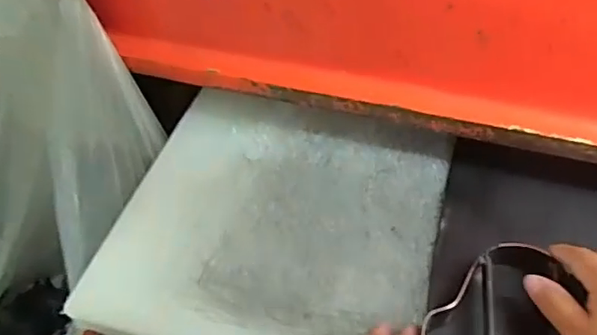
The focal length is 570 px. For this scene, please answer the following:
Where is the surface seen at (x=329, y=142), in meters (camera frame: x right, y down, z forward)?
(0.034, -0.025, 0.562)

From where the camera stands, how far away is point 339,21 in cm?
47.7

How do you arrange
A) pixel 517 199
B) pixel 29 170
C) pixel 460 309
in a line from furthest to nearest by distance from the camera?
pixel 29 170, pixel 517 199, pixel 460 309

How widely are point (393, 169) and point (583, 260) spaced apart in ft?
0.640

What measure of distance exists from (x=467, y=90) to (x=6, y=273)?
57.6 cm

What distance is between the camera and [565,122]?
448mm

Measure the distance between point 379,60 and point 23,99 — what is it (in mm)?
314

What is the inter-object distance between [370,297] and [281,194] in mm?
128

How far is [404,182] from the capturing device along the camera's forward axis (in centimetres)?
52.4

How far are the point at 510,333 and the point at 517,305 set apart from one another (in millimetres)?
26

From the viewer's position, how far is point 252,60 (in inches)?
20.68

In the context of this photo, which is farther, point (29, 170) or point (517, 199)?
point (29, 170)

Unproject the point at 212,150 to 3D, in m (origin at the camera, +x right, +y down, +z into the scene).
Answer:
(-0.077, -0.016, 0.565)

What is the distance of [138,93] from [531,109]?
36.5cm

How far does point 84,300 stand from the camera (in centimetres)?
49.6

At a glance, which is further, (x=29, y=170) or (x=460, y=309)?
(x=29, y=170)

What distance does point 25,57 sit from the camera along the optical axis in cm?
52.5

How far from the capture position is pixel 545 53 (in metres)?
0.419

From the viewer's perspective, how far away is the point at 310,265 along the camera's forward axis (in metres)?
0.488

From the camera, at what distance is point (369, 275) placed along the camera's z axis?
0.477m

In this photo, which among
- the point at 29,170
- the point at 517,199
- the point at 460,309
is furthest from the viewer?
the point at 29,170

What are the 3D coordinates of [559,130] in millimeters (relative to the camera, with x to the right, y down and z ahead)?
(220, -31, 453)
